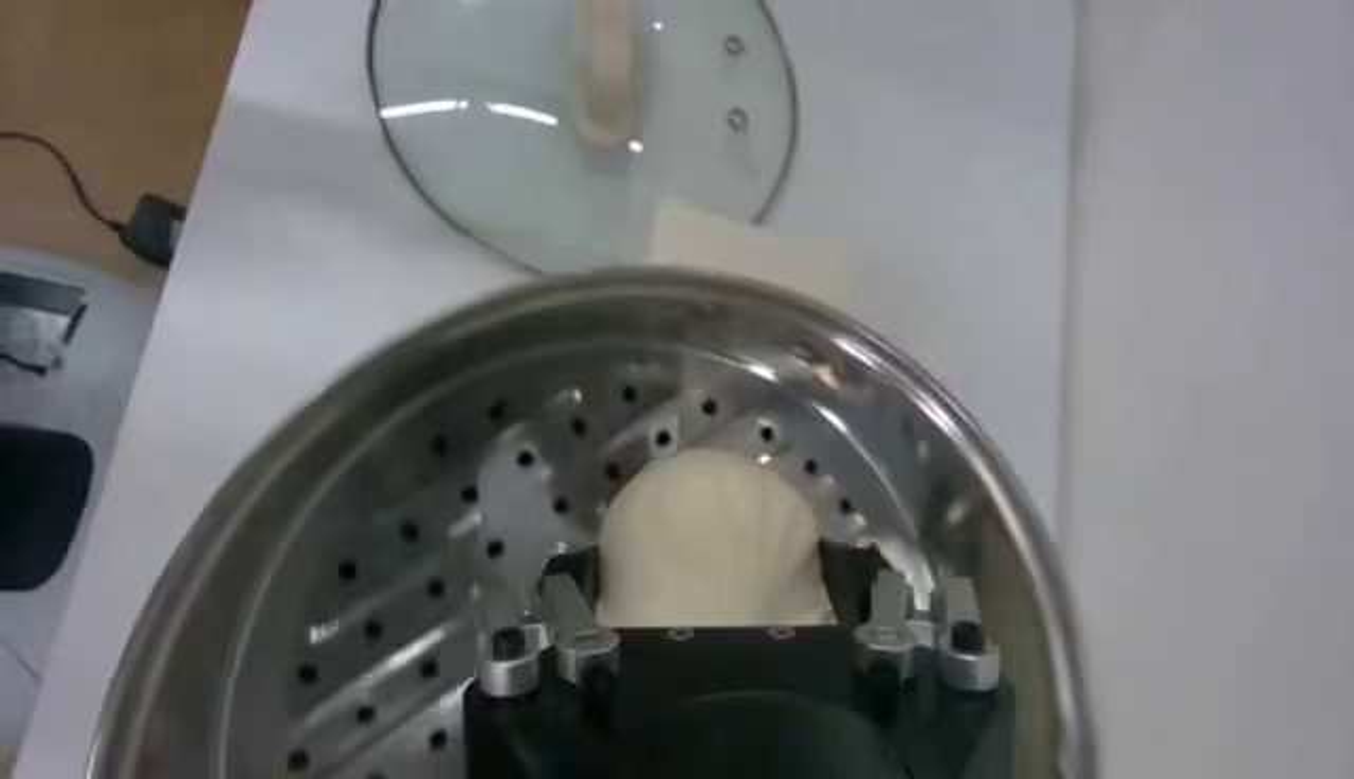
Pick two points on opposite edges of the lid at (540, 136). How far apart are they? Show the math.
Actual size ≈ 26.5 cm
Opposite edges: (388, 136), (794, 136)
Apparent size = 794 − 388 = 406 px
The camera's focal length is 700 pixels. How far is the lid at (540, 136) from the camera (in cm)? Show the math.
Distance from the camera = focal length × actual size / apparent size = 700 × 26.5 / 406 = 45.7 cm
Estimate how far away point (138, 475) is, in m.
0.37
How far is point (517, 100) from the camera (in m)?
0.45
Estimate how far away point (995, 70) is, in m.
0.53
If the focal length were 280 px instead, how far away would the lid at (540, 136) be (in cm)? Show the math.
Distance from the camera = focal length × actual size / apparent size = 280 × 26.5 / 406 = 18.3 cm
